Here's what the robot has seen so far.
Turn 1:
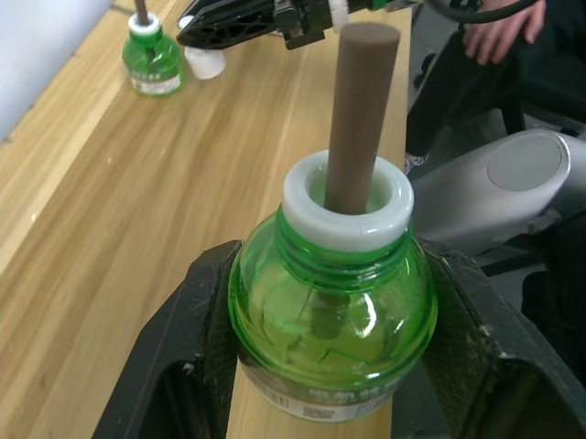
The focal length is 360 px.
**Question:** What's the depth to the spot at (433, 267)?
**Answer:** 77 mm.

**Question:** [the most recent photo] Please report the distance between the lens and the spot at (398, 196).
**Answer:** 62 mm.

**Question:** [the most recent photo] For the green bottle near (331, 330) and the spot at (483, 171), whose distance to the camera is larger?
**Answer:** The spot at (483, 171).

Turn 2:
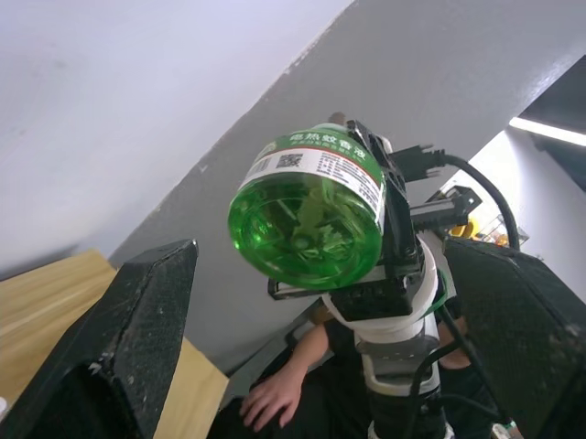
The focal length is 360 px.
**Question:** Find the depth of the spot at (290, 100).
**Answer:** 668 mm.

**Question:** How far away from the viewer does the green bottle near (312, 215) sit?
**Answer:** 123 mm.

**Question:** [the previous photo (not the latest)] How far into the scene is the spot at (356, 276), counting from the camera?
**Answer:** 63 mm.

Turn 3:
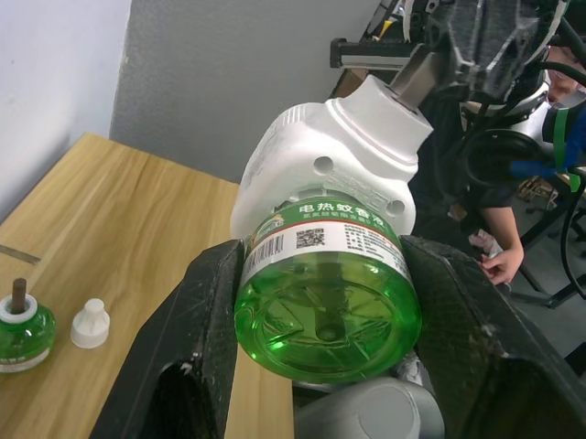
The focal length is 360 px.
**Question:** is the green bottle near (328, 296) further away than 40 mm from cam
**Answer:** Yes.

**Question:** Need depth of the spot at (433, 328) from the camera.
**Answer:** 76 mm.

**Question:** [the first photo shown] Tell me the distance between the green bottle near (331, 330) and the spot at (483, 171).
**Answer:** 291 mm.

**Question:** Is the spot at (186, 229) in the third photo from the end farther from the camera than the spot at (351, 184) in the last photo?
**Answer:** Yes.

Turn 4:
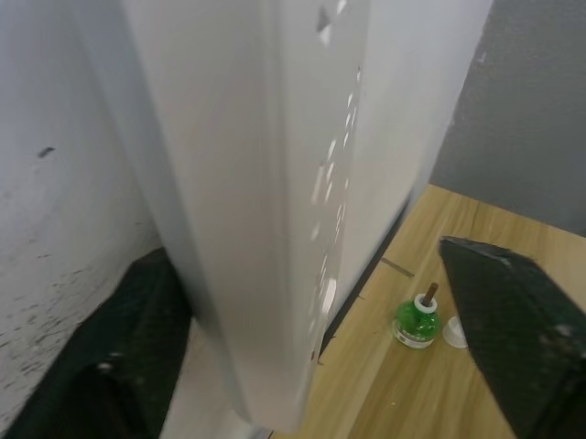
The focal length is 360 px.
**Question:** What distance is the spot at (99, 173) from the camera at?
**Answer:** 72 mm.

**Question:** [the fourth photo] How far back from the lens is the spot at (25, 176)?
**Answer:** 62 mm.

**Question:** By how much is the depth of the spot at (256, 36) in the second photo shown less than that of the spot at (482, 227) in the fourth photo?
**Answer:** 87 mm.

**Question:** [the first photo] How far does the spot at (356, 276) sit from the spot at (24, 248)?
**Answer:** 234 mm.

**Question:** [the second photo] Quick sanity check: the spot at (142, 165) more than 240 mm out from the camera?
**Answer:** Yes.

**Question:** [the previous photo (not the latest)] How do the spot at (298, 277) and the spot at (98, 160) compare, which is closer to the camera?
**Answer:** The spot at (298, 277).

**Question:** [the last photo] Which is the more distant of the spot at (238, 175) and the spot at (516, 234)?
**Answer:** The spot at (516, 234).

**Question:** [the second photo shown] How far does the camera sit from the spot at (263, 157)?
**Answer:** 131 mm.

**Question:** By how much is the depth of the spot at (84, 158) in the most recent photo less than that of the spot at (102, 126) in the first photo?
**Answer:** 205 mm.

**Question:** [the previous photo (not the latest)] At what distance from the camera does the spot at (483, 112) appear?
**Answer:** 263 mm.

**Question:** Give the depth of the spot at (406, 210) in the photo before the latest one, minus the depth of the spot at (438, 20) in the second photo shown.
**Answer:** -536 mm.

